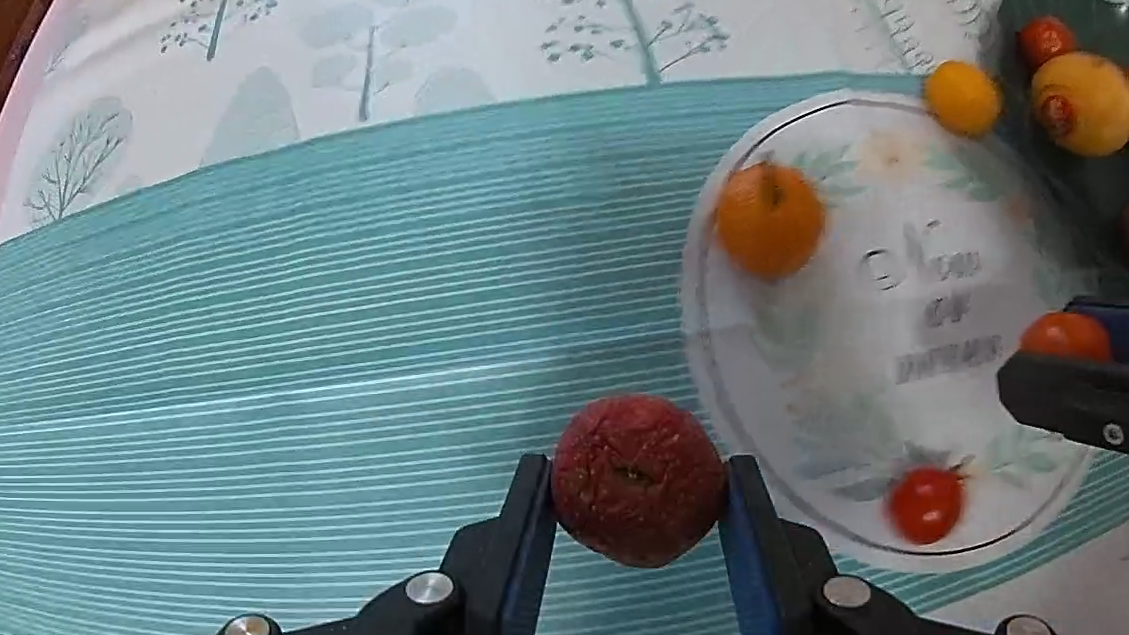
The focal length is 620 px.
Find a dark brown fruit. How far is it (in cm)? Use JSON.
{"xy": [639, 474], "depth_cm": 10.6}
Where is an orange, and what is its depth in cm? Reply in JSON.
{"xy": [767, 213], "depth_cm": 19.9}
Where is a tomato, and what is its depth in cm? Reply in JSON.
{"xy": [928, 501], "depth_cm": 18.0}
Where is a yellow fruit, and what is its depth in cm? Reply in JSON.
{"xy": [1083, 100], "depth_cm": 21.2}
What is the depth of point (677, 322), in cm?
21.9
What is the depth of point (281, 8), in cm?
26.6
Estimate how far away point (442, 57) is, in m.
0.254
